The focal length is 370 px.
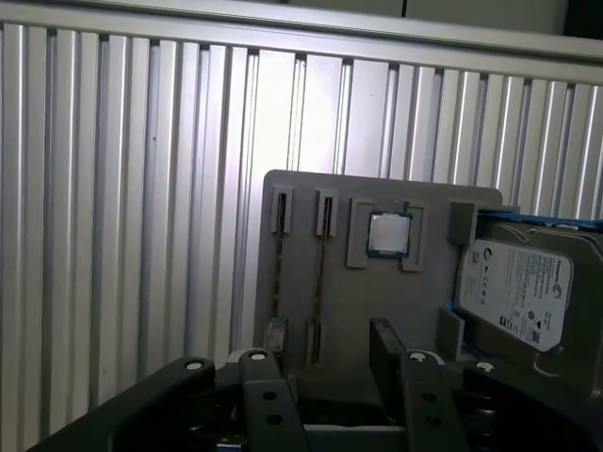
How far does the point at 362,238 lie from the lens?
1.000 ft

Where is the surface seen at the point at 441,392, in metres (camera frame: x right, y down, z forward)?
(0.034, 0.040, 0.091)

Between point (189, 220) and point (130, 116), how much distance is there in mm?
97

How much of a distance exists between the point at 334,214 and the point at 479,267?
118mm

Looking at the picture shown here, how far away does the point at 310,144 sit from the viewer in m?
0.31

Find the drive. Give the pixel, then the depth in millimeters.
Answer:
(513, 295), 244 millimeters

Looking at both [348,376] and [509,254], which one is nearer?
[509,254]

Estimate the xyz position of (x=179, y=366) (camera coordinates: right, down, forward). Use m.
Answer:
(-0.034, 0.038, 0.104)

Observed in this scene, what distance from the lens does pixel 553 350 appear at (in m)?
0.21

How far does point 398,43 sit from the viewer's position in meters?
0.31

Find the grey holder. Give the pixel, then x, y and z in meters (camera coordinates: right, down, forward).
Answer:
(429, 201), at (0.107, -0.024, 0.313)

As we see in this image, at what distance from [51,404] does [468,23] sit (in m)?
0.49

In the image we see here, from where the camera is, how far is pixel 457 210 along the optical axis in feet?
1.00

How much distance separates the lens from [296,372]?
1.049 ft

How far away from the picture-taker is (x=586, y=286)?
0.19 metres

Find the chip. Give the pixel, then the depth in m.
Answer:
[388,234], 0.303 m

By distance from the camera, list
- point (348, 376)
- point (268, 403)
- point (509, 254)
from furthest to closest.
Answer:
point (348, 376) → point (509, 254) → point (268, 403)

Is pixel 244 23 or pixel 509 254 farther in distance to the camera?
pixel 244 23

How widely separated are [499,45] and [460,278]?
19.9 cm

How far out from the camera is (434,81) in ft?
1.04
